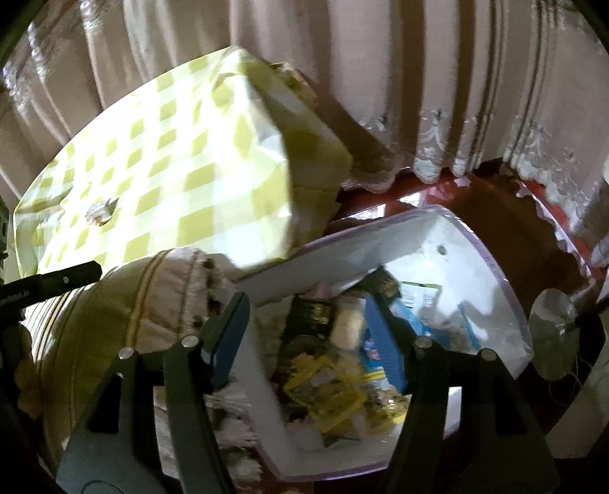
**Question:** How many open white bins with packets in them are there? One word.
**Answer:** One

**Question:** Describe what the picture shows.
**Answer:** A gripper's dark fingers reach over a white bin of assorted packets, with a checked cloth, a striped fringed fabric and lace-trimmed curtains around it.

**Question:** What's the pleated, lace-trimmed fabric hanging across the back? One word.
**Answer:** Curtain

**Question:** What distance is the spot located at column 348, row 323 from the camera at? No need to be exact. Reply in plain English.
**Answer:** About 28 cm from the camera.

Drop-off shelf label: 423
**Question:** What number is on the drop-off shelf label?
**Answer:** The drop-off shelf label is 423.

